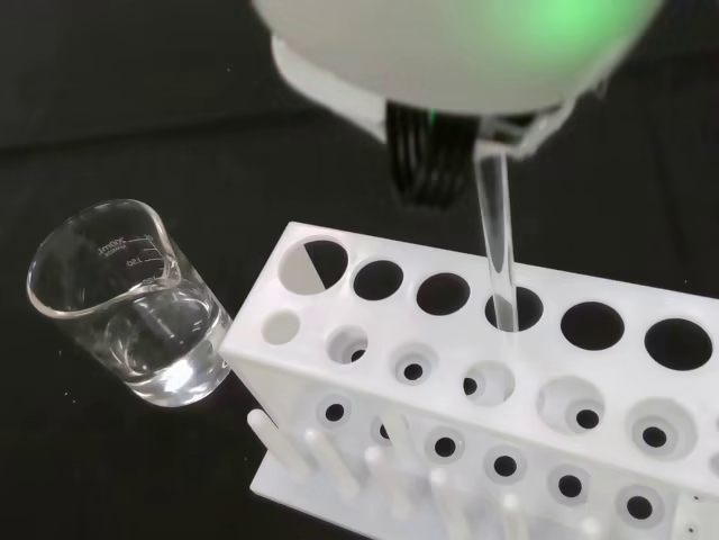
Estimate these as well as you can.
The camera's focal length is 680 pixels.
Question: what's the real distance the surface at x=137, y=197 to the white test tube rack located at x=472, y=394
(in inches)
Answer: 13 in.

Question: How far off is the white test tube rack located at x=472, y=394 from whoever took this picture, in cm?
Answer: 26 cm.

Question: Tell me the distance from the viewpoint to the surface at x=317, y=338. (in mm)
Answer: 275 mm.

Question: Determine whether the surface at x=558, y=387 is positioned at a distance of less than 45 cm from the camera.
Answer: Yes.

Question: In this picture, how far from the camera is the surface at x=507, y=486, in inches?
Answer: 12 in.

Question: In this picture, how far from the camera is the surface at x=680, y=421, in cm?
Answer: 24 cm.

